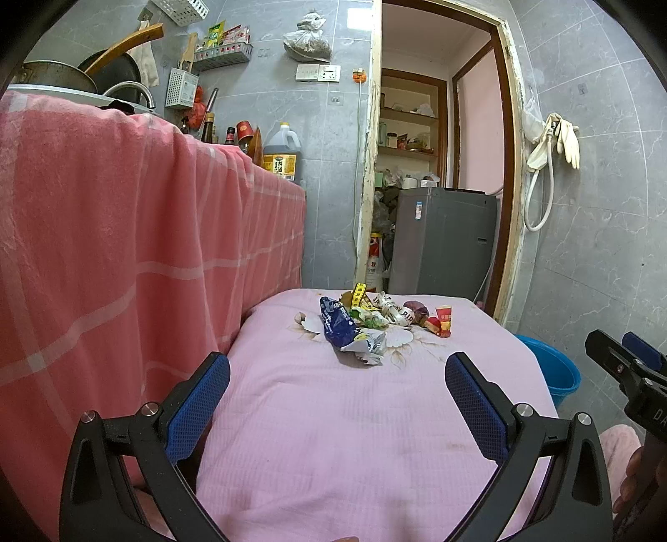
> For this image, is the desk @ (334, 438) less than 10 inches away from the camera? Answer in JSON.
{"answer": true}
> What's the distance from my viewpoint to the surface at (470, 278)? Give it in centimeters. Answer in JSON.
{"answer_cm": 137.7}
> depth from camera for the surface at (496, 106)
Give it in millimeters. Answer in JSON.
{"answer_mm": 1128}
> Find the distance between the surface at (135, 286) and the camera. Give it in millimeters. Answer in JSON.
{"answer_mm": 146}
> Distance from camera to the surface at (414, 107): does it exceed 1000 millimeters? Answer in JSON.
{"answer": true}
